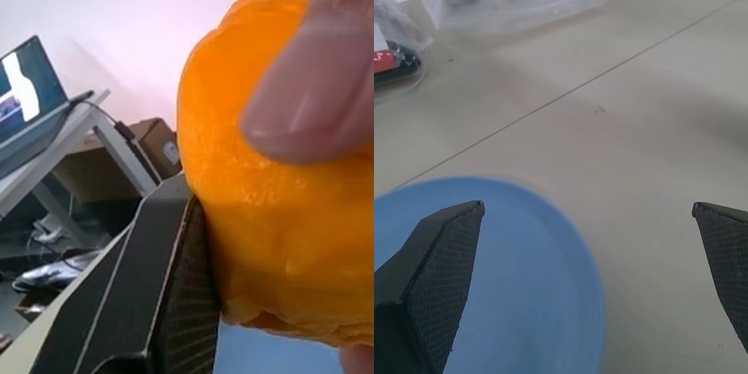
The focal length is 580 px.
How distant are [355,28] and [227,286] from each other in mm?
40

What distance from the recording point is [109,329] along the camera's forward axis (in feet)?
0.213

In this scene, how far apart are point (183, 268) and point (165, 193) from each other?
0.050 feet

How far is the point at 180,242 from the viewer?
72 millimetres

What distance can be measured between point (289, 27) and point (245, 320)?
1.66 inches

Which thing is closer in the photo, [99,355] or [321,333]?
[99,355]

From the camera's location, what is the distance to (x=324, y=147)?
0.063m

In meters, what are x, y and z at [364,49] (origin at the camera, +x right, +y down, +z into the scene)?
(0.019, -0.015, 0.060)

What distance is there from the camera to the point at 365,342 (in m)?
0.082

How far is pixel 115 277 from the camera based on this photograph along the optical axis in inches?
2.73

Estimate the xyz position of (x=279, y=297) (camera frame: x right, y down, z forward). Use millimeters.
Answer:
(12, 15, 77)

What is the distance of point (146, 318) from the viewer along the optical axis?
64 millimetres

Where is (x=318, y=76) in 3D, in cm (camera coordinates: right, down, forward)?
(1.4, -1.2, 6.1)

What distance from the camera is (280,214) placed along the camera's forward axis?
71mm

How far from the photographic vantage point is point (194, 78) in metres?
0.080

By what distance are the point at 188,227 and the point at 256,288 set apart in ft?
0.043

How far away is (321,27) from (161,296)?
0.113 feet

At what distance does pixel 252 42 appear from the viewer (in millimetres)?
77
